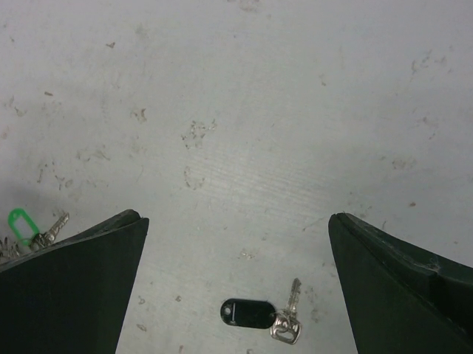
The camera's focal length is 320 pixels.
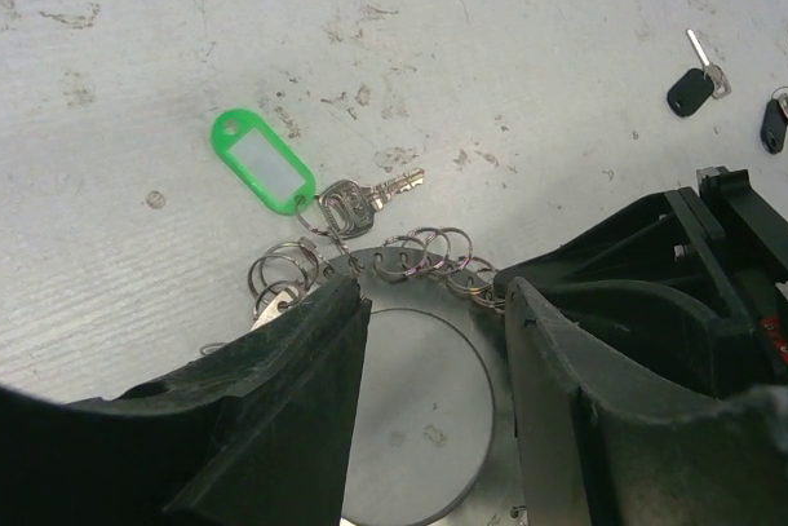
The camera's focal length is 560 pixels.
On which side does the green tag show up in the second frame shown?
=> left
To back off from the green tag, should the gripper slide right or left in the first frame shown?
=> right
